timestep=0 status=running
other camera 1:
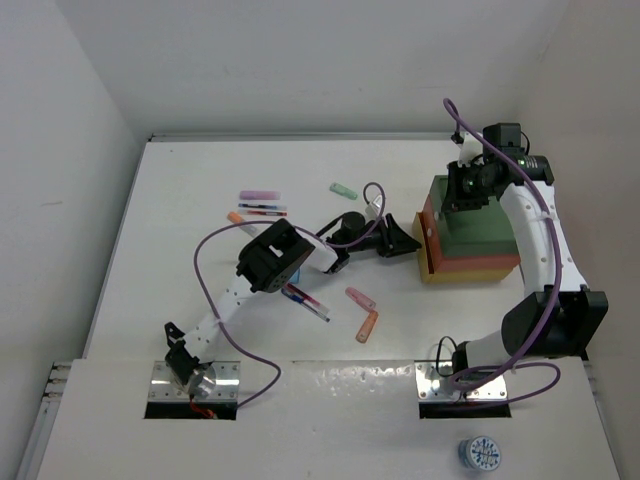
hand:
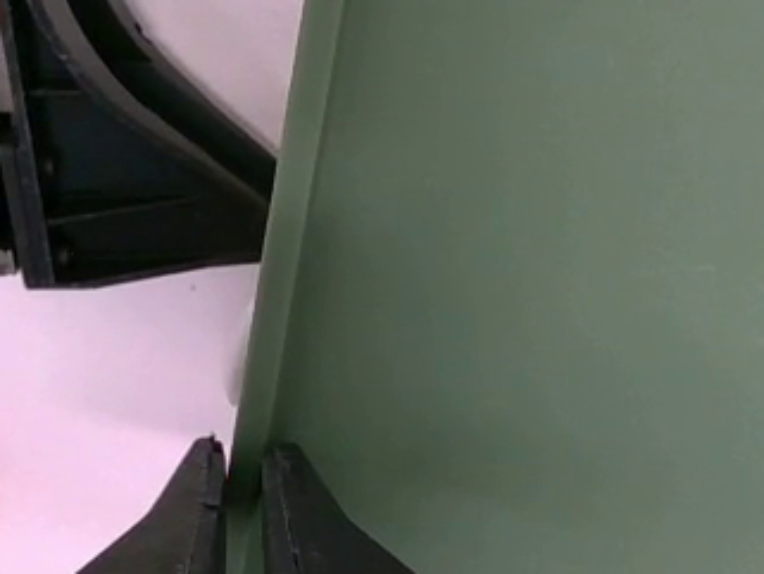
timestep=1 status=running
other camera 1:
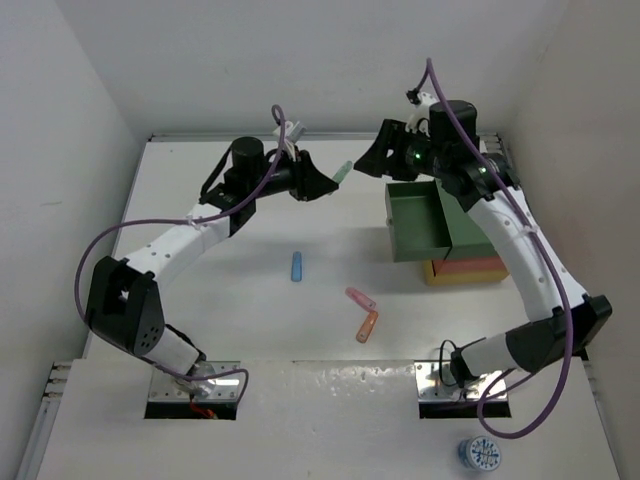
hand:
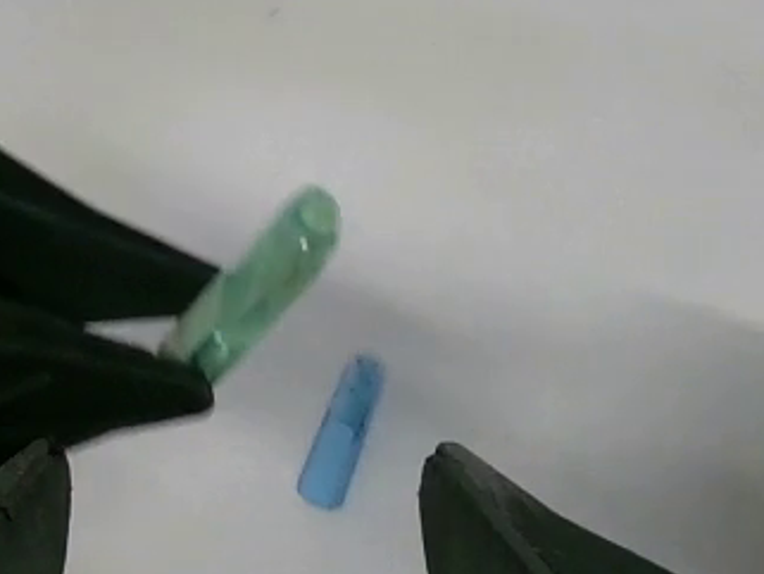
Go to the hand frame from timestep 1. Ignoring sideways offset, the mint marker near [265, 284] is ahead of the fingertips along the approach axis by 59 millimetres.
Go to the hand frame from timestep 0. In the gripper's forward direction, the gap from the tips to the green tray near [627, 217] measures 14 millimetres.
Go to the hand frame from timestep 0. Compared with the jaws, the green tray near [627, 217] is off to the right.
